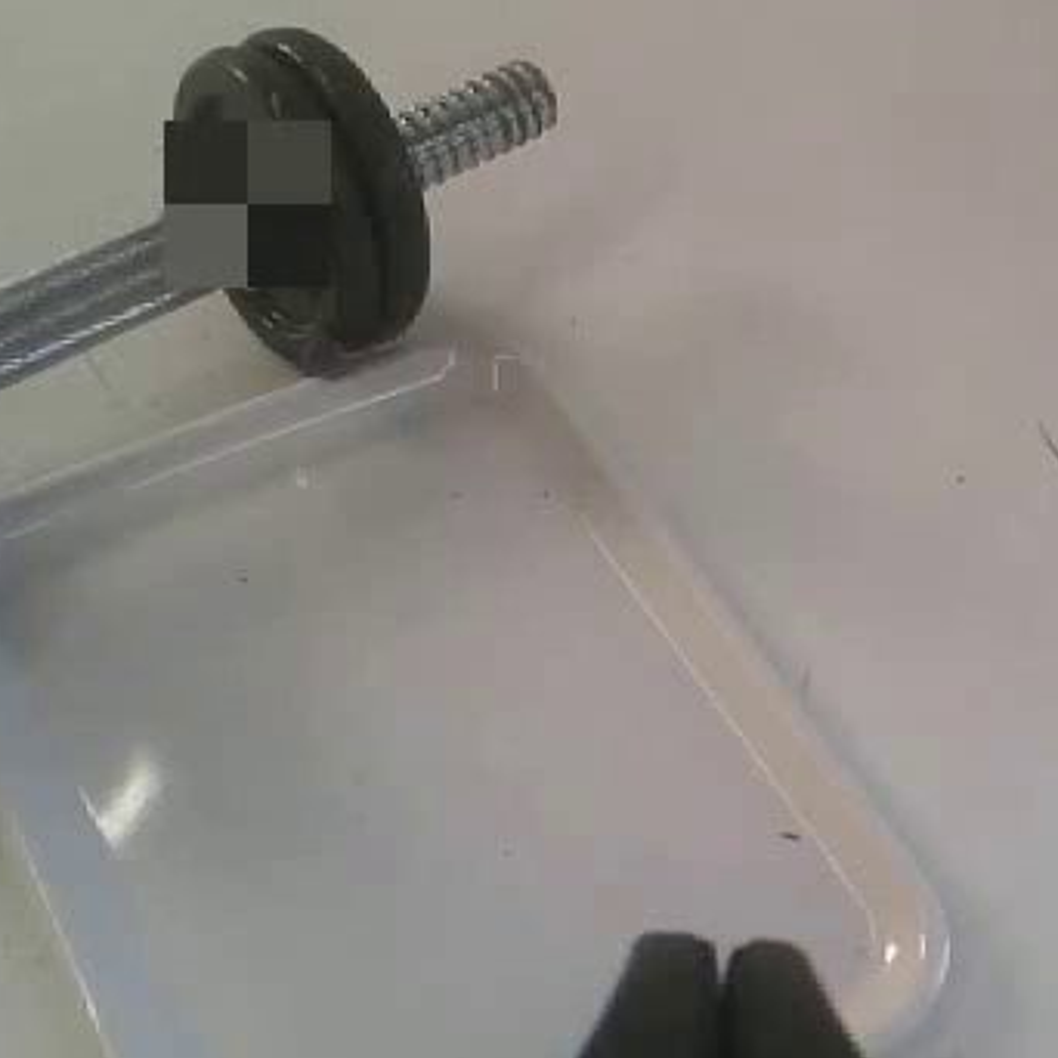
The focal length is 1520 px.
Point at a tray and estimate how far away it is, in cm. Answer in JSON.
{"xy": [307, 703], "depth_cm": 43.9}
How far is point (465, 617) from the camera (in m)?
0.458
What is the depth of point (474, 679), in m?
0.447
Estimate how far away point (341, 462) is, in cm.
48.7
